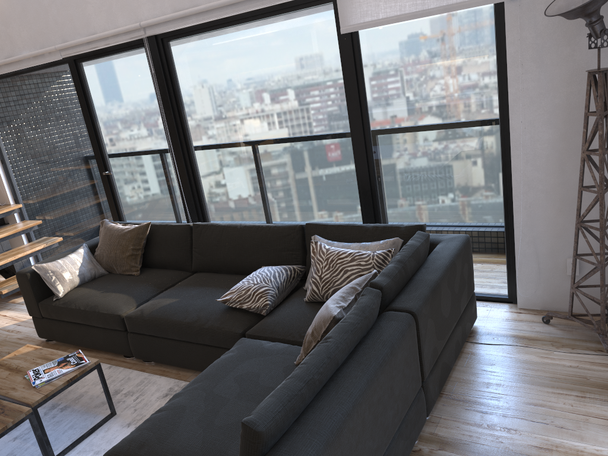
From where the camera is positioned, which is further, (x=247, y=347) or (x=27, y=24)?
(x=27, y=24)

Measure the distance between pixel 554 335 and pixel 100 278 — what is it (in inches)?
124

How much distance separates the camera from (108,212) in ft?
16.7

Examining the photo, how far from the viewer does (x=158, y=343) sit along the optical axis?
3232 mm

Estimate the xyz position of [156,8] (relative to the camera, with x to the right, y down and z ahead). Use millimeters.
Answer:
(-1089, -1679, 3886)

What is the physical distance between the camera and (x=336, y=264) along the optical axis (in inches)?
112

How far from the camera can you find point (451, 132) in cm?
321

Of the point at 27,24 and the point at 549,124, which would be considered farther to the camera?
the point at 27,24

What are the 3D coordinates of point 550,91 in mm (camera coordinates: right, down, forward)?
(1309, -771, 2800)

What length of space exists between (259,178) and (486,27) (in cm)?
191

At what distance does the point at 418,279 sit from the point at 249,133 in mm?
1975

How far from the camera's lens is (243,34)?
369 cm

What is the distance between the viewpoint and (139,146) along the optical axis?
181 inches

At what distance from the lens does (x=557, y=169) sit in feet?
9.56

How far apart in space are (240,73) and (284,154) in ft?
2.16

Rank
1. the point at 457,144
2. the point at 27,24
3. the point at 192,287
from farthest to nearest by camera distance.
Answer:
the point at 27,24, the point at 192,287, the point at 457,144

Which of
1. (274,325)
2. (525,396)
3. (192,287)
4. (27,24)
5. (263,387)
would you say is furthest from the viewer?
(27,24)

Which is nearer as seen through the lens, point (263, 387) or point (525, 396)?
point (263, 387)

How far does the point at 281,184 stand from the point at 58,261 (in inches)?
68.1

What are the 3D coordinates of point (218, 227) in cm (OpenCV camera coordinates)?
(-61, -6, 374)

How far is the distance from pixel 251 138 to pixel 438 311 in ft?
6.89

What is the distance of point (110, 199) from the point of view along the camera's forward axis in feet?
16.3

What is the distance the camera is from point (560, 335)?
116 inches
